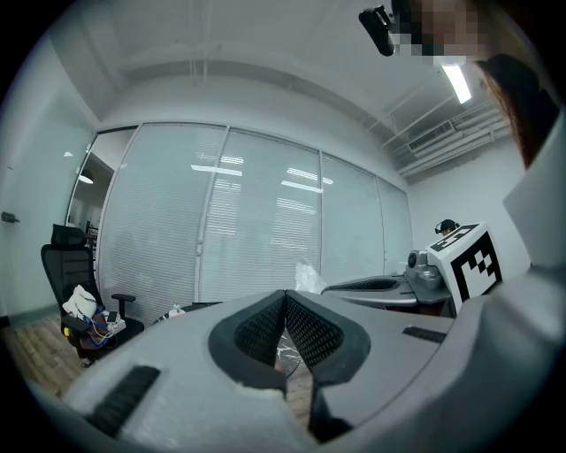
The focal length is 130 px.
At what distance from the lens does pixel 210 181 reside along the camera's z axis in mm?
1048

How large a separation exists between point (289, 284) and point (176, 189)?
128.8 cm

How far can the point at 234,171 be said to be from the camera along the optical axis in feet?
3.71

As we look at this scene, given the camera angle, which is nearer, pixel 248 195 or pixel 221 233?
pixel 221 233

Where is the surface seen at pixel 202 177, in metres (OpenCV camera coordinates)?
(-0.706, -0.424, 1.035)

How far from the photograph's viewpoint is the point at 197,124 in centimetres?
106.5

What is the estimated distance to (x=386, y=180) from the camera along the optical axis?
181.5 centimetres

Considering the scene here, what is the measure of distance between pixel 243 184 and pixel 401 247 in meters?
2.40

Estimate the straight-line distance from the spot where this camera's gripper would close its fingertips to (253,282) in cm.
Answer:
104.4

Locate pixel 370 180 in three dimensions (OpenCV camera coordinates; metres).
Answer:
(1.258, -0.659, 1.679)

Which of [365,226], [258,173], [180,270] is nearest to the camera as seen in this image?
[180,270]

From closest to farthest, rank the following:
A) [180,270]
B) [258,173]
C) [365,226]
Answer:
[180,270] < [258,173] < [365,226]

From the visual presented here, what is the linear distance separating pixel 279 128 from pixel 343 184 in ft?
3.30

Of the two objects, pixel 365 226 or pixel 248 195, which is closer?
pixel 248 195

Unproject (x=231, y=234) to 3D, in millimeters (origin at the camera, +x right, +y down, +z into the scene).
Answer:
(-423, 77, 1042)

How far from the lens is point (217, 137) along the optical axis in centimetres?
112.2

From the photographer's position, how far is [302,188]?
130.8 centimetres

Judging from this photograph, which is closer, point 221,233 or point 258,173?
point 221,233

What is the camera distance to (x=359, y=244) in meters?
1.42

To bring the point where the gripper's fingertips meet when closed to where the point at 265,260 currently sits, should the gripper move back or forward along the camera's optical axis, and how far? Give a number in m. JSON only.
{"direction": "forward", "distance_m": 0.982}

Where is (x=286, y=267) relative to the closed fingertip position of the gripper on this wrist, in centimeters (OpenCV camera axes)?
(2.5, 31.7, 102.5)

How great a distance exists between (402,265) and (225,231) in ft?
7.48

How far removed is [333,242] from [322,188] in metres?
0.58

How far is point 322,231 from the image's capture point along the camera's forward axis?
128.5 cm

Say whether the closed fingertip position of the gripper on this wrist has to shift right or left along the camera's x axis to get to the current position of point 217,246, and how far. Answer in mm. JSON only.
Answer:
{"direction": "left", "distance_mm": 529}

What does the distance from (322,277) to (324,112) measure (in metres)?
2.29

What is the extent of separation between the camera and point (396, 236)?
1687 mm
